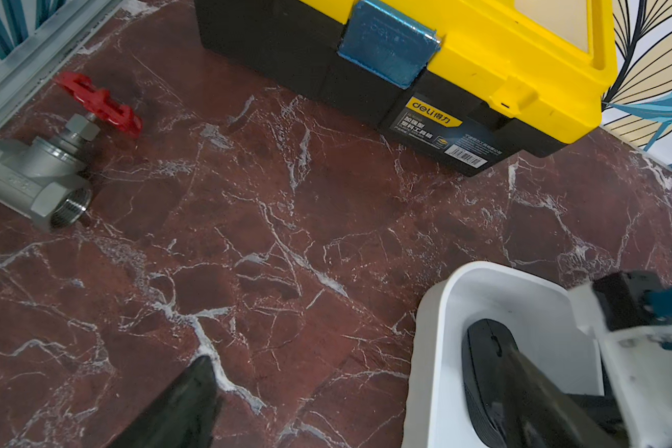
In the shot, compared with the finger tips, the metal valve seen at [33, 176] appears higher.
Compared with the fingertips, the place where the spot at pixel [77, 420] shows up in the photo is lower.
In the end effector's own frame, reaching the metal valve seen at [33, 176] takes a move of 225 mm left, 20 mm down and 149 mm forward.
